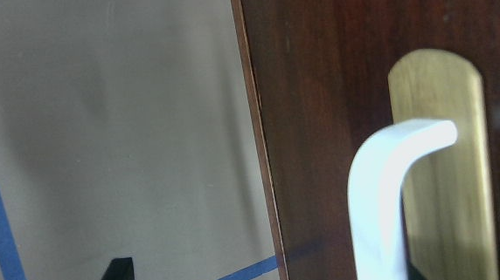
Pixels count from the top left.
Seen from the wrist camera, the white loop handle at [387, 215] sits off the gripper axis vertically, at 3.3 centimeters up.
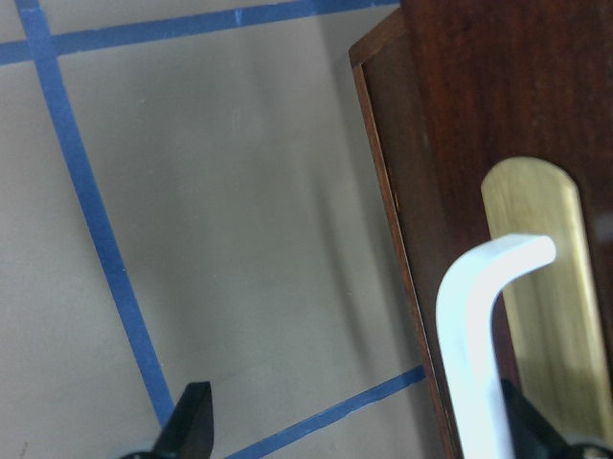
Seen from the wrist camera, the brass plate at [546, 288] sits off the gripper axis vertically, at 4.2 centimeters up.
